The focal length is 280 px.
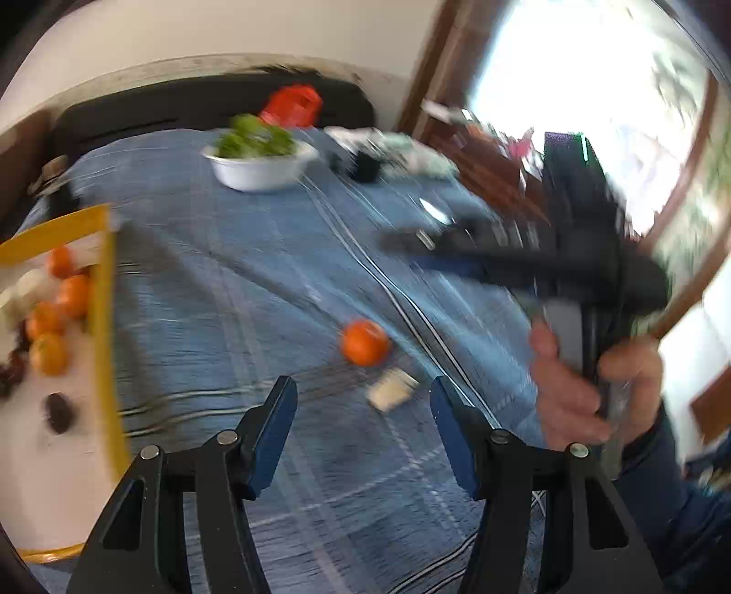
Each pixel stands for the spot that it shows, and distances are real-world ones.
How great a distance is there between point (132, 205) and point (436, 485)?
1.453ft

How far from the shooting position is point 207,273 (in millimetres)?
223

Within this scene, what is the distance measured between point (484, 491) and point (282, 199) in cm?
36.2

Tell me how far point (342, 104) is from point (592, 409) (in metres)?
1.633

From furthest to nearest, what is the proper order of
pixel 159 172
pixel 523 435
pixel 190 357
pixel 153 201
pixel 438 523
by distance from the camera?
pixel 159 172 → pixel 153 201 → pixel 523 435 → pixel 190 357 → pixel 438 523

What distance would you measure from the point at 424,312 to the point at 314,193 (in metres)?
0.232

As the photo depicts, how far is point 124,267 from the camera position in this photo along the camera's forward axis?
19.9cm

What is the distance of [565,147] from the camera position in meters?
0.107

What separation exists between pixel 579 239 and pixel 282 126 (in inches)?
42.94

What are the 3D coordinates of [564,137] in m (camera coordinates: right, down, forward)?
(0.114, -0.097, 0.107)

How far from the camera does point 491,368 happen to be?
0.778ft

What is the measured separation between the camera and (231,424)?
150 millimetres

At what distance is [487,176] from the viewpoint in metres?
1.003

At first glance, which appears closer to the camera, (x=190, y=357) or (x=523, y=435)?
(x=190, y=357)

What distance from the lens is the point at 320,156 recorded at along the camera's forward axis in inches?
18.24

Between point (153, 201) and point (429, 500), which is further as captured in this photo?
point (153, 201)

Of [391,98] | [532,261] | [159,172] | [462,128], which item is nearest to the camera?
[532,261]

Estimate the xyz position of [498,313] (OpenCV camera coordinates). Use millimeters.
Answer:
(152, 6, 294)

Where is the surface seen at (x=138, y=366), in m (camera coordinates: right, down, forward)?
(-0.161, 0.042, 0.150)

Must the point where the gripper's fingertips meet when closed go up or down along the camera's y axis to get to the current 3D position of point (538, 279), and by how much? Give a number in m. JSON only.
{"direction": "up", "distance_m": 0.049}

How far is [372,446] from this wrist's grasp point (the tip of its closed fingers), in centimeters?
6.6

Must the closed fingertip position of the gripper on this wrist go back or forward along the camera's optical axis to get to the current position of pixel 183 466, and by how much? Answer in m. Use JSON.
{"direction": "back", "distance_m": 0.070}

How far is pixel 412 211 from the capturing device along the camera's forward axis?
1.332ft

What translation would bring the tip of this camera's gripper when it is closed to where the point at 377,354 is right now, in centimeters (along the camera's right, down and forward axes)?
(1.0, -0.2, 6.9)

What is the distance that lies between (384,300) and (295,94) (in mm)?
1043

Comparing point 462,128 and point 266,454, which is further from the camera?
point 462,128

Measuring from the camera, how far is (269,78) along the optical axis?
1023mm
